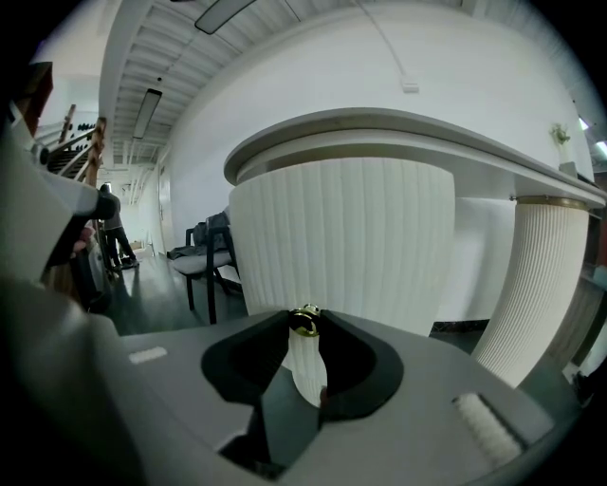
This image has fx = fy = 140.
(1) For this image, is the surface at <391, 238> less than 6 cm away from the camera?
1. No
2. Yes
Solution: 1.
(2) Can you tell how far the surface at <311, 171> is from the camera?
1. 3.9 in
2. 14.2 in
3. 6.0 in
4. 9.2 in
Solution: 1.
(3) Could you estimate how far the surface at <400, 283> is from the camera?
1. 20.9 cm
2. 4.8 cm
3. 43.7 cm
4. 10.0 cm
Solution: 4.
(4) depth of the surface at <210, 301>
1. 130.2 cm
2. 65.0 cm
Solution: 2.
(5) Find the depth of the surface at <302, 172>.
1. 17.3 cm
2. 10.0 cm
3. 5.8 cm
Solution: 2.
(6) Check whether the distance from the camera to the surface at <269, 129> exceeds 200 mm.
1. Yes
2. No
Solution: 2.
